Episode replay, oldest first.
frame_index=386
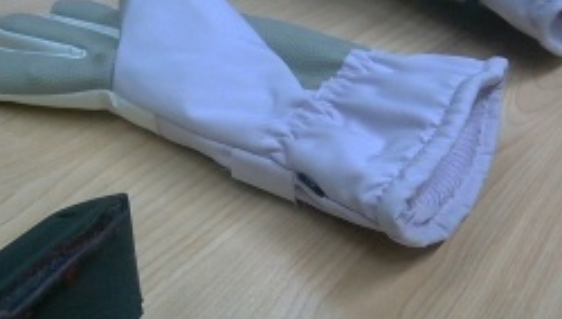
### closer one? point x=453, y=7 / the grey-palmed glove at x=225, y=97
grey-palmed glove at x=225, y=97

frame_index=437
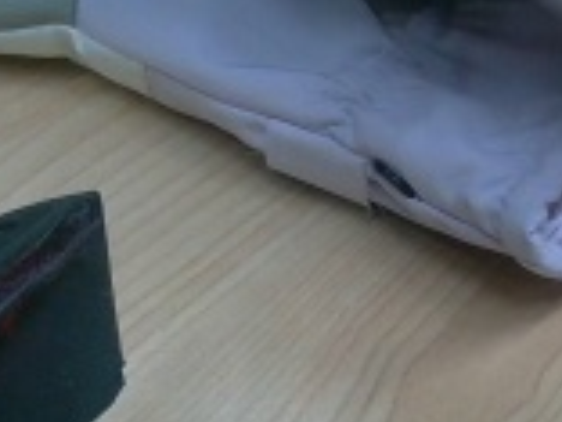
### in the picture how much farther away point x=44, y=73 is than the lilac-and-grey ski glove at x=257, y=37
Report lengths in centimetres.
4.2

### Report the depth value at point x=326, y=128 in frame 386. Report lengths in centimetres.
16.8

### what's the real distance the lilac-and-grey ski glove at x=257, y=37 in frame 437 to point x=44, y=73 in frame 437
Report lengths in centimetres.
7.3

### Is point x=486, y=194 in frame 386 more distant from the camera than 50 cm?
No.

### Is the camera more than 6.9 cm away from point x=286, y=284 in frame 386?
Yes.

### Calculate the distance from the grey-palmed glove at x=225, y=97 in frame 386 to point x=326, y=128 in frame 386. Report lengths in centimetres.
4.0

